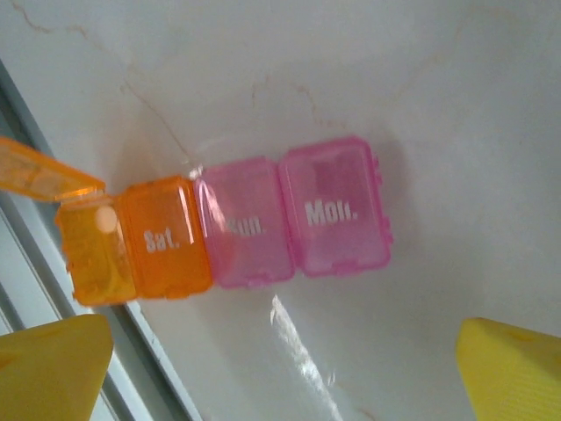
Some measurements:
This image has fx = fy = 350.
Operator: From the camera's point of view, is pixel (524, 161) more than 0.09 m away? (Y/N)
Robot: Y.
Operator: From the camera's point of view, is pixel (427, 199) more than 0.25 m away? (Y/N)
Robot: N.
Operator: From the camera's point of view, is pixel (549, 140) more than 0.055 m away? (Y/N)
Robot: Y.
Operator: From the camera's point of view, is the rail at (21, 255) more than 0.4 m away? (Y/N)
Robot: N.
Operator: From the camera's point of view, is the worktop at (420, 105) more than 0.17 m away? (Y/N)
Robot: N.
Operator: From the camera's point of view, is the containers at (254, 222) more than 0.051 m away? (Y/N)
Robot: Y.
